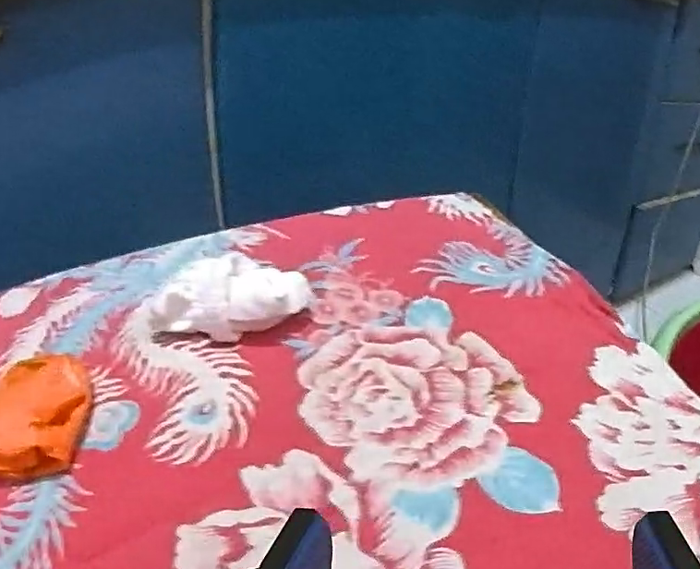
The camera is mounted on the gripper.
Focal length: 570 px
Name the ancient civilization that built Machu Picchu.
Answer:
The Inca
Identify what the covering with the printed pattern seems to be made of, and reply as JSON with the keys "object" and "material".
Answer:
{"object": "patterned covering", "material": "fabric"}
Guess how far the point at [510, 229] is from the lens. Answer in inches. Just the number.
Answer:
16.2
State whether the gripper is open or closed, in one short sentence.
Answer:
The gripper is open.
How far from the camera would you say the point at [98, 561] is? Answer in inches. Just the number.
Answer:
8.0
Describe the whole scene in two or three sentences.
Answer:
A surface covered with a red floral cloth, patterned with large pink and white flowers and pale blue feathery shapes, stands in front of dark blue panels. A crumpled white item and a crumpled orange item lie on the cloth toward the left. Two dark gripper tips show at the bottom edge, and part of a green-rimmed container is visible at the right.
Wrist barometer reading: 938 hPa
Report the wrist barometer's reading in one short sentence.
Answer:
The wrist barometer reads 938 hPa.
